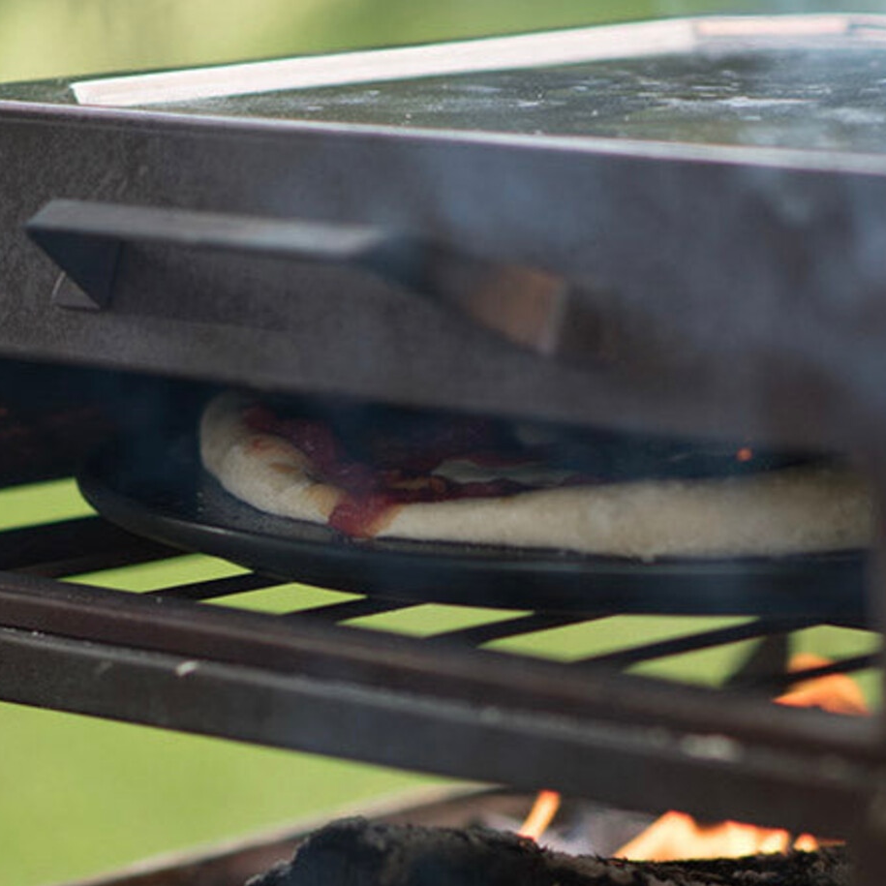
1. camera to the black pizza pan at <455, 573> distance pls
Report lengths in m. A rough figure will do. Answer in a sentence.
The distance from the camera to the black pizza pan at <455, 573> is 1.16 m.
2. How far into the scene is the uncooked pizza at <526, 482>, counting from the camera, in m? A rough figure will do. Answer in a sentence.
From the viewpoint of this photo, the uncooked pizza at <526, 482> is 1.22 m away.
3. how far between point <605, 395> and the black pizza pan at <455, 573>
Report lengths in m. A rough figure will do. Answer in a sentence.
The direct distance between point <605, 395> and the black pizza pan at <455, 573> works out to 0.12 m.
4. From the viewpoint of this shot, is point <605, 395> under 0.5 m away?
no
